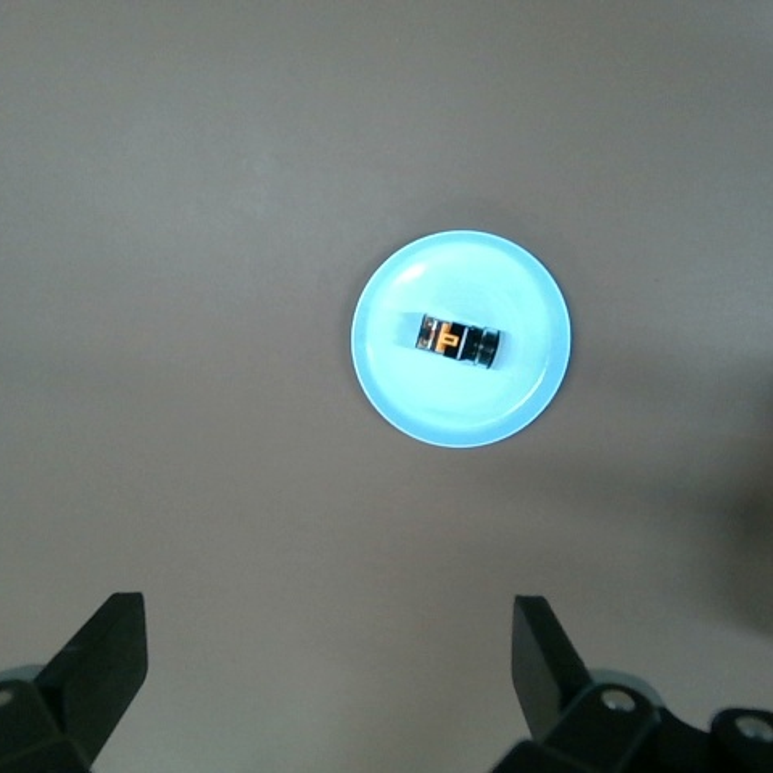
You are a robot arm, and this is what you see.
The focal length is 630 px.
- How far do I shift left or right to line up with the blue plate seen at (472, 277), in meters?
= right by 0.098
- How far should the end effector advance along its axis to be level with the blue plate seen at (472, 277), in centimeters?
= 38.3
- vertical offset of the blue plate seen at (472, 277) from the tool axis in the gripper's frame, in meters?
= up by 0.128
